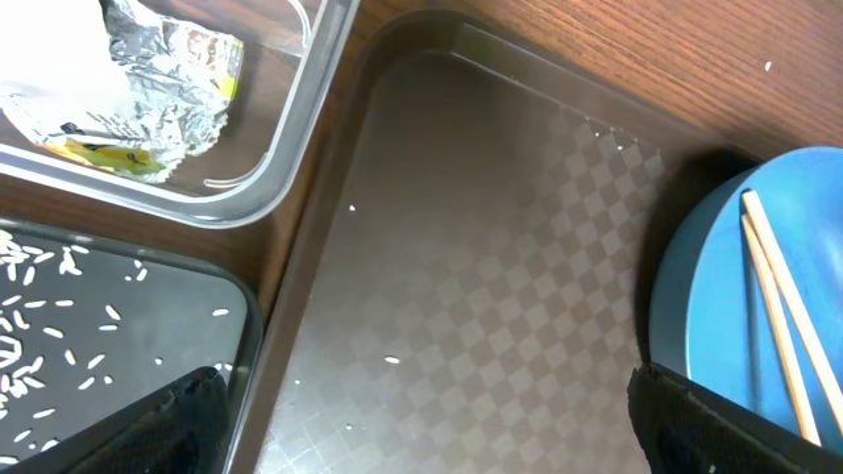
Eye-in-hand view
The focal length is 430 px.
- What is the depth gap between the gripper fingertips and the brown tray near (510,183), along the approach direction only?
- 0.149 meters
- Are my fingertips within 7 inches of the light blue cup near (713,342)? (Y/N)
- N
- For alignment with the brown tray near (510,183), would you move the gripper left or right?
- right
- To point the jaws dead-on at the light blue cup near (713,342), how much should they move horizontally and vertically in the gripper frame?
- right: 0.181 meters and down: 0.103 meters
